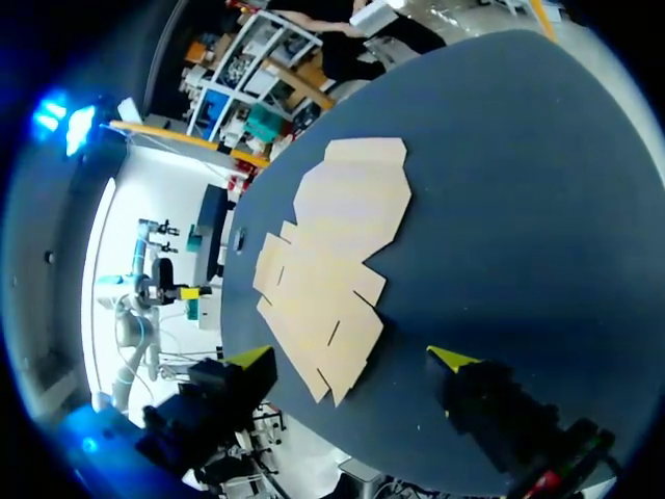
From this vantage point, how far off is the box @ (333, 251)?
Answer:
Around 0.328 metres.
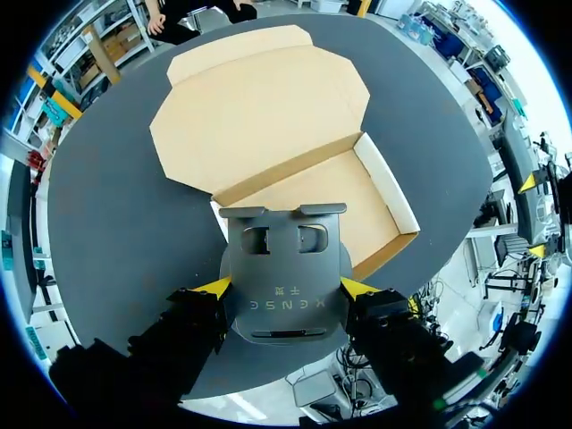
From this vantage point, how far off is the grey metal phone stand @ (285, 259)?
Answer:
Around 0.086 metres.
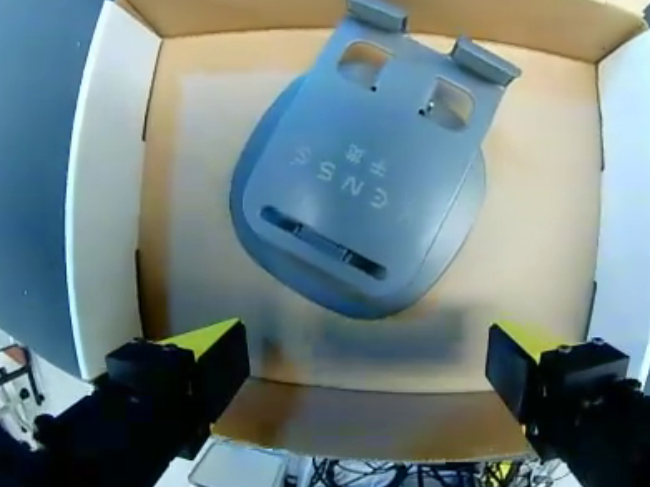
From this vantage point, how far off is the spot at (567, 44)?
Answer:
Around 0.091 metres.
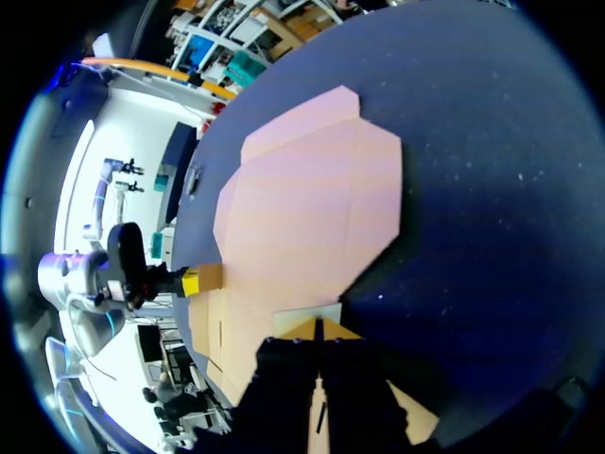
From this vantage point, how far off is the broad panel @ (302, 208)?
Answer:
Around 0.159 metres.
